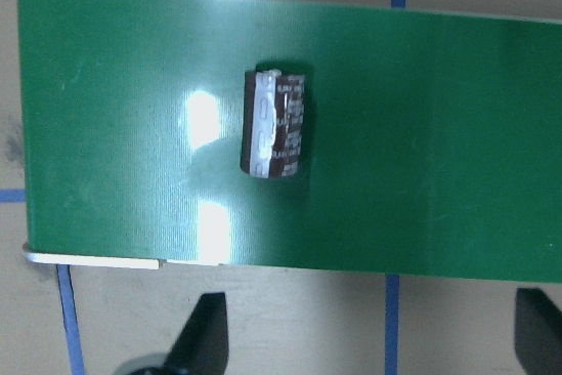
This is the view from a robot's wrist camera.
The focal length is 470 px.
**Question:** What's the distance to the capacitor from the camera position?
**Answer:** 0.237 m.

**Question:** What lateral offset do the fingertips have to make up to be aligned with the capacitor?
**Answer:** Left by 0.041 m.

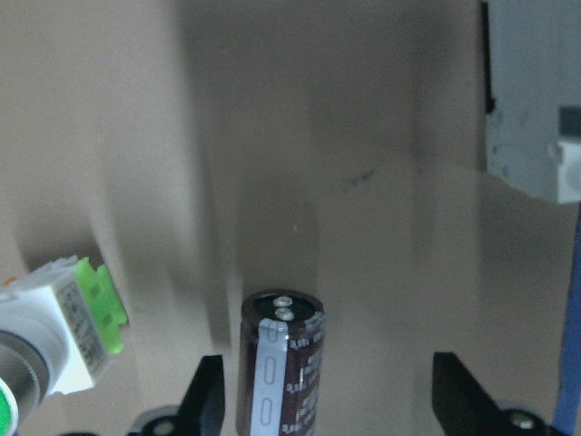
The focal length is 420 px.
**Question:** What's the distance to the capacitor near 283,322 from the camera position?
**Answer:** 0.136 m.

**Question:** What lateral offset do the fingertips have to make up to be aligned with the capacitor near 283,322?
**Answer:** Left by 0.015 m.

